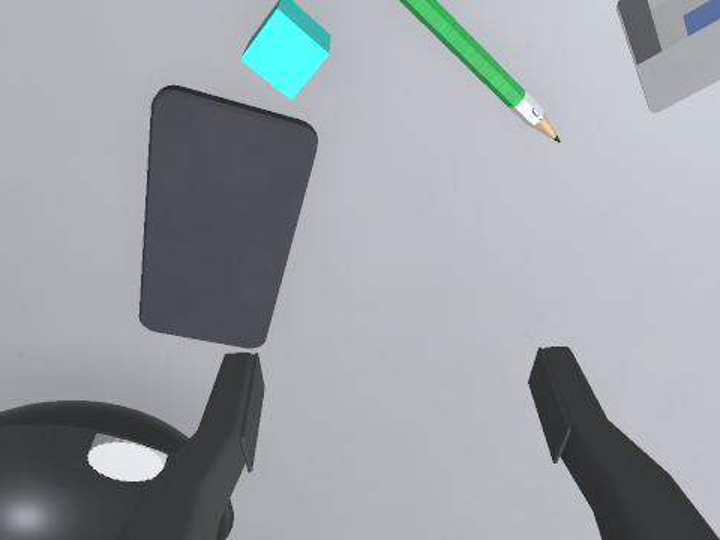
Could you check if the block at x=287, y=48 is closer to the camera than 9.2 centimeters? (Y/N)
N.

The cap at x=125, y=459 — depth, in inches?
14

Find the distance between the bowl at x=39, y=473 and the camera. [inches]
15

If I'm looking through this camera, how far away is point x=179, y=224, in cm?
26

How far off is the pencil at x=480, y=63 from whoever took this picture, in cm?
21

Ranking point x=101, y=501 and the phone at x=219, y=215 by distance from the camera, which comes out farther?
point x=101, y=501

